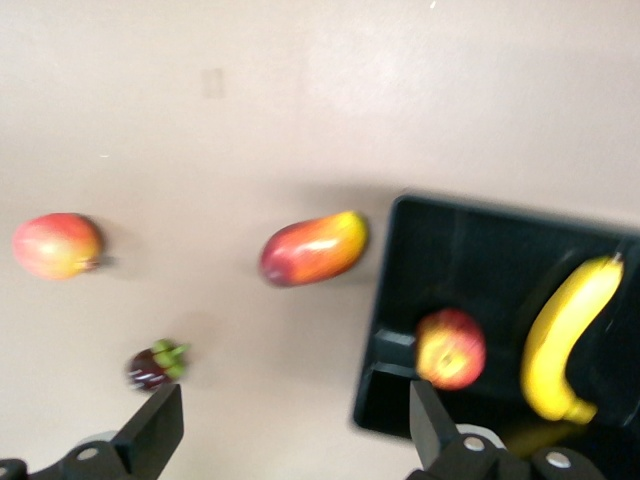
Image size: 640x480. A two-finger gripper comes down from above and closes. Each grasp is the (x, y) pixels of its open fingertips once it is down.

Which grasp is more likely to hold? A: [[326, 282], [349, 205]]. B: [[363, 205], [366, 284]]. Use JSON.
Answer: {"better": "A", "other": "slips"}

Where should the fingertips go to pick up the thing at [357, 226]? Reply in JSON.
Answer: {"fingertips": [[303, 210], [324, 284]]}

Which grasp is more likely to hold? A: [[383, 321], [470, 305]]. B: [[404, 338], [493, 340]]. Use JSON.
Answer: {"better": "B", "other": "slips"}

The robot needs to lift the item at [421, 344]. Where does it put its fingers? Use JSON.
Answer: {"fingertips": [[404, 352], [492, 339]]}

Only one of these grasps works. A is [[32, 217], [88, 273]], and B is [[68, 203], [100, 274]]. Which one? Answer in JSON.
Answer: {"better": "A", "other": "slips"}

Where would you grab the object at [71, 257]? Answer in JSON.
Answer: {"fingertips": [[41, 210], [79, 279]]}

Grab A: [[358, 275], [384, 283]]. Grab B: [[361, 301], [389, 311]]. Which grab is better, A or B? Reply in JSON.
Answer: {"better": "B", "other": "off_balance"}

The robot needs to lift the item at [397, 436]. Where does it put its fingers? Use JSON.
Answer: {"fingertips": [[365, 289], [390, 298]]}

